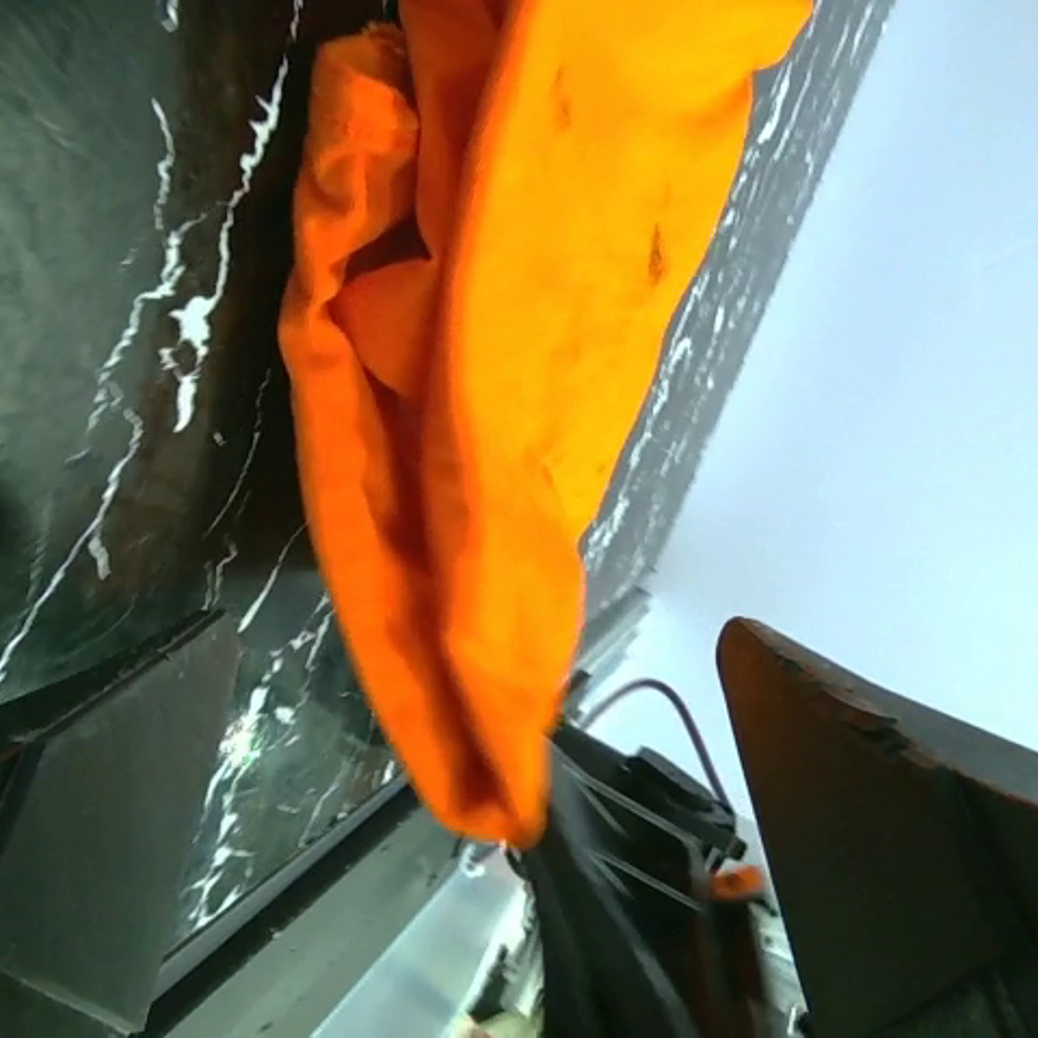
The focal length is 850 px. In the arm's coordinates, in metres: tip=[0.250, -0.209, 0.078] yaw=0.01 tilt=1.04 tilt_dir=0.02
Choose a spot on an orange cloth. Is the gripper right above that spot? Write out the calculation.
Orange cloth: pixel (520, 163)
Going straight down, the gripper lands at: (184, 487)
Error right in the image ≈ 0.067 m
Error up in the image ≈ 0.051 m
Image right, in the arm's axes = (cos(yaw), sin(yaw)) = (cos(0.01), sin(0.01)) = (1.000, 0.010)
Image up, in the arm's axes = (-sin(yaw), cos(yaw)) = (-0.010, 1.000)
Move = error right × image right + error up × image up = 0.067 × (1.000, 0.010) + 0.051 × (-0.010, 1.000) = (0.066, 0.052) m
Goal = tip + move = (0.250, -0.209) + (0.066, 0.052) = (0.316, -0.157) m
Length of the move = √(0.066² + 0.052²) = 0.084 m
Lined up (within 0.02 m)? 0.084 ≥ 0.02, so no
